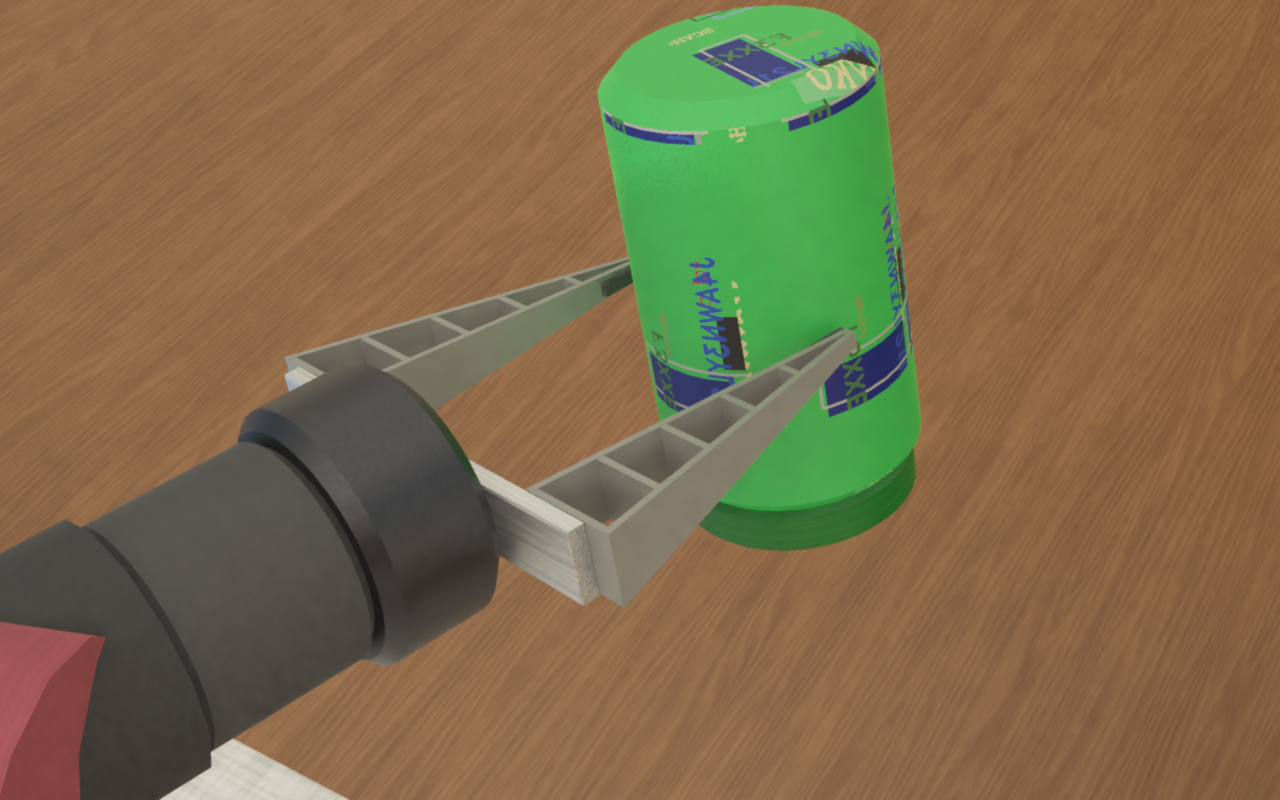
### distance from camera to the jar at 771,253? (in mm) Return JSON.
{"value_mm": 545}

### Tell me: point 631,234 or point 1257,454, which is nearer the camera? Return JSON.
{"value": "point 631,234"}

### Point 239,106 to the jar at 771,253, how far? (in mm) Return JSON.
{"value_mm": 1869}

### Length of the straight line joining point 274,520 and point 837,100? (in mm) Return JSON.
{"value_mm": 186}

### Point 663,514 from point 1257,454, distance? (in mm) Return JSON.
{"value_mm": 1553}

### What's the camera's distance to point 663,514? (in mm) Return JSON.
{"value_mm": 492}

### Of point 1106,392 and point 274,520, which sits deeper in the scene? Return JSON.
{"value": "point 1106,392"}

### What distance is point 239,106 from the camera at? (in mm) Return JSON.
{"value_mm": 2319}

